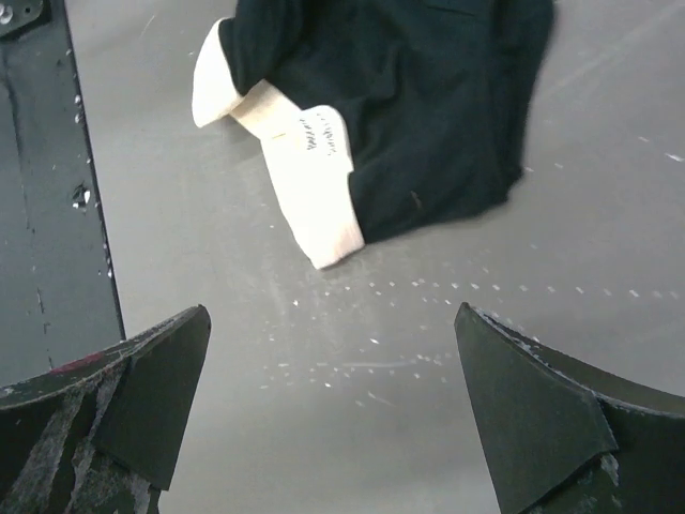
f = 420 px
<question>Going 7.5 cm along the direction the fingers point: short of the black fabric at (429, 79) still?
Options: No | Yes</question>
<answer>Yes</answer>
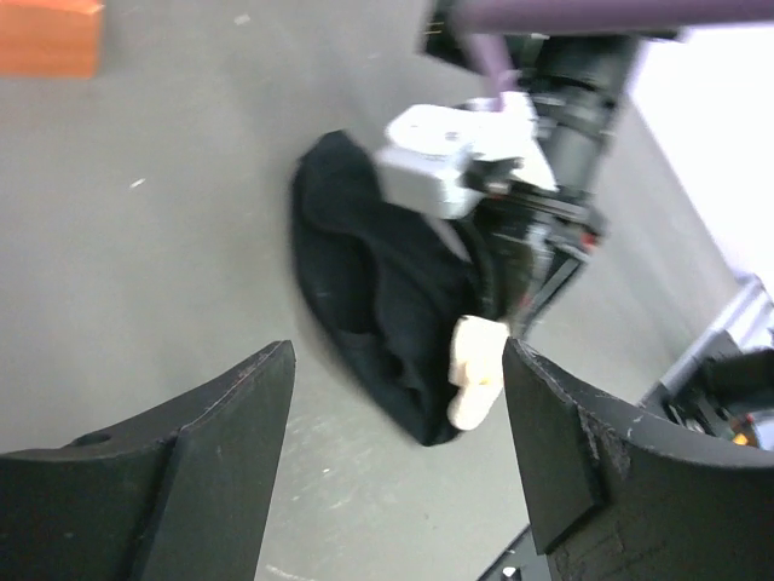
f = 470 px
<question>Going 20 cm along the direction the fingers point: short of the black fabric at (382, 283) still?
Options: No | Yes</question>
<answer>No</answer>
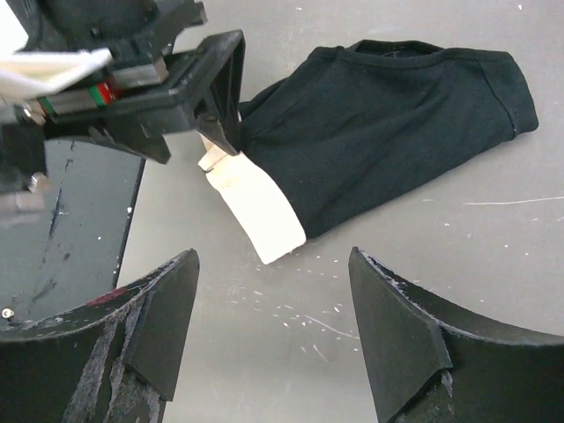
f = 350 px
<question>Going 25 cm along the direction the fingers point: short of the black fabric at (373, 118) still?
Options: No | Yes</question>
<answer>No</answer>
